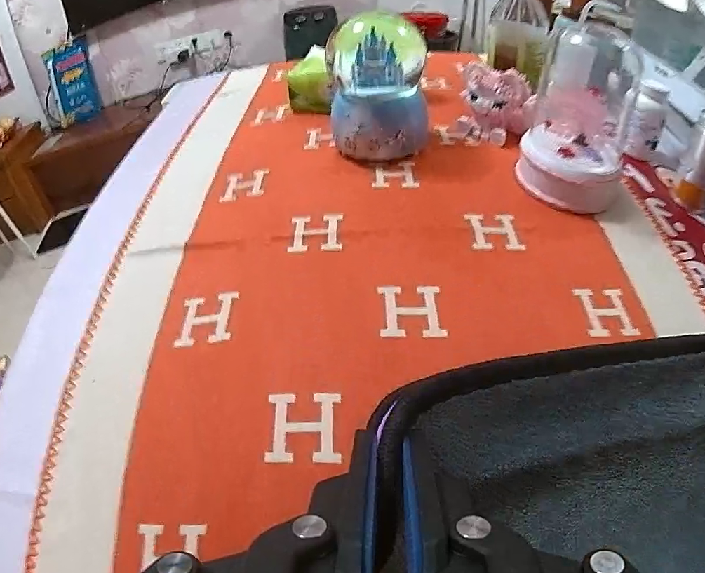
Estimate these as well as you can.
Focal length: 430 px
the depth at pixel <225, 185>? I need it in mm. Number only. 435
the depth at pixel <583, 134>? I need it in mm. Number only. 348
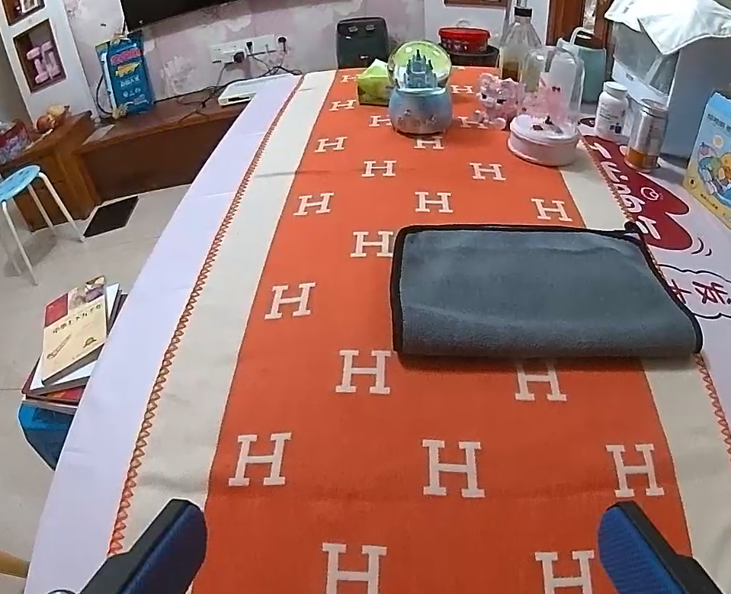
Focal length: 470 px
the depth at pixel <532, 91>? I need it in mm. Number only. 597
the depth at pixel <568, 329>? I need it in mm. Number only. 388
